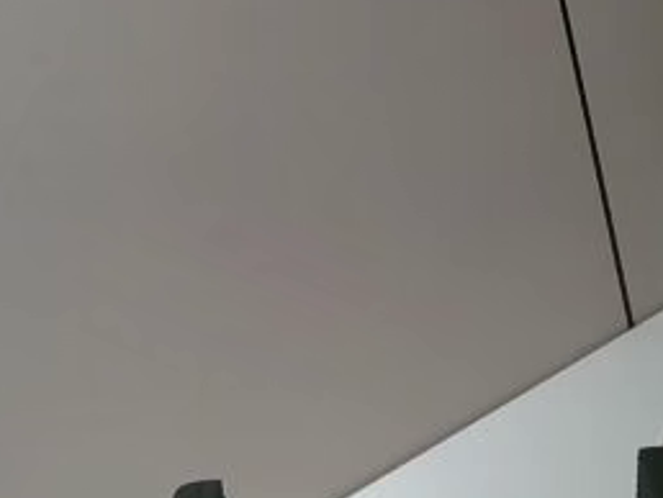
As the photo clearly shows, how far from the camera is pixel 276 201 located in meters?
0.487

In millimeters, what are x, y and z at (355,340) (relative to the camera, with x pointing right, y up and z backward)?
(13, -46, -526)

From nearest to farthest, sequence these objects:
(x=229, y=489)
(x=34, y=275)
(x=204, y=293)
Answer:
1. (x=34, y=275)
2. (x=204, y=293)
3. (x=229, y=489)

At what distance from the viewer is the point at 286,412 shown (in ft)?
1.704

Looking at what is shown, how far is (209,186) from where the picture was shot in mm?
469

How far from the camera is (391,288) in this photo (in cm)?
52.8

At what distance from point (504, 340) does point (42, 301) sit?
255mm

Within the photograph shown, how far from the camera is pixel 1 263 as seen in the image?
1.434 feet

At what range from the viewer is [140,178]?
17.87 inches

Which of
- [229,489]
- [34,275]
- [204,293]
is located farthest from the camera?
[229,489]

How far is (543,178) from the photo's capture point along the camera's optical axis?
55.5 centimetres

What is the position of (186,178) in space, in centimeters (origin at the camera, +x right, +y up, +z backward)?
(-6.5, 3.3, -46.3)

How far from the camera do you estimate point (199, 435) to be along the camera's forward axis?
19.72 inches

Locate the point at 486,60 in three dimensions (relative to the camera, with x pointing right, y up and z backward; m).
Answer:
(0.081, 0.098, -0.518)

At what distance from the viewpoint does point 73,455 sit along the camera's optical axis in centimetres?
47.5

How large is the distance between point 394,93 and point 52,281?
184 mm

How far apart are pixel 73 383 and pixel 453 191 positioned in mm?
211

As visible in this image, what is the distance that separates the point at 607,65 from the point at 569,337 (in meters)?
0.160

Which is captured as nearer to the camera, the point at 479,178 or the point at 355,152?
the point at 355,152

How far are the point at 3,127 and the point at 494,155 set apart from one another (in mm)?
250

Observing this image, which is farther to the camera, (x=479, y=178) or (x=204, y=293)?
(x=479, y=178)

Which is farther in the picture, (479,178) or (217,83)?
(479,178)

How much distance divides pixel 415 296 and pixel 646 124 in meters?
0.175
